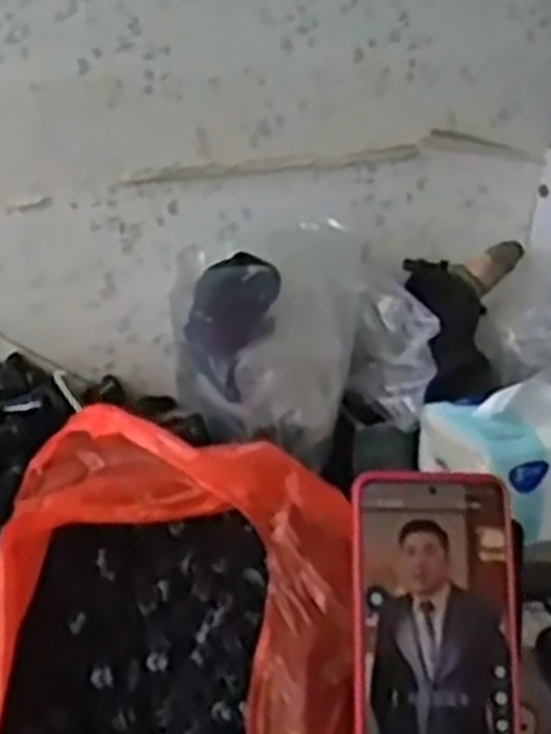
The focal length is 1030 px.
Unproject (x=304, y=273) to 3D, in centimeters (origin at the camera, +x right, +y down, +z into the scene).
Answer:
(2.0, -6.6, 72.6)

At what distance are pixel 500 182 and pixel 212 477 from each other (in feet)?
1.507

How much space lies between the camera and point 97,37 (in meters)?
0.699

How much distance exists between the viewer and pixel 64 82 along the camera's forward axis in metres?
0.703

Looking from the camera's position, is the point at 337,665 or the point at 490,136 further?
the point at 490,136

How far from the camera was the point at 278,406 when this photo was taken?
75.0 cm

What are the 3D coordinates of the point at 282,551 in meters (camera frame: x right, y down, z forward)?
(0.003, 0.097, 0.579)

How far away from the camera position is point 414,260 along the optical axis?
900 millimetres

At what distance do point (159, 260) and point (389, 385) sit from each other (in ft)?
0.660

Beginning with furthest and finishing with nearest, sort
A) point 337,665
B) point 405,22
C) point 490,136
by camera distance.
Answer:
point 490,136
point 405,22
point 337,665

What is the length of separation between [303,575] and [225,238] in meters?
0.320

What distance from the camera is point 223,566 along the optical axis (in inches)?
24.06

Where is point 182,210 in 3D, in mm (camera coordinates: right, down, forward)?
(-73, -122, 793)

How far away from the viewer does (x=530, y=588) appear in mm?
769

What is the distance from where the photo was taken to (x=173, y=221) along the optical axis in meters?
0.794

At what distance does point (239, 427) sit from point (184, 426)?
39mm

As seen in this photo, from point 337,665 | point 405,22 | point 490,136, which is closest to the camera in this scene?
point 337,665

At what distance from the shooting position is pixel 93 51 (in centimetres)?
70.0

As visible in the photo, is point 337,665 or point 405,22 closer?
point 337,665

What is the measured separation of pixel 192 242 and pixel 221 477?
28.3cm

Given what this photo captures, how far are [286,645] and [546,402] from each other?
27.7 cm

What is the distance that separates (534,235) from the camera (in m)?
0.916
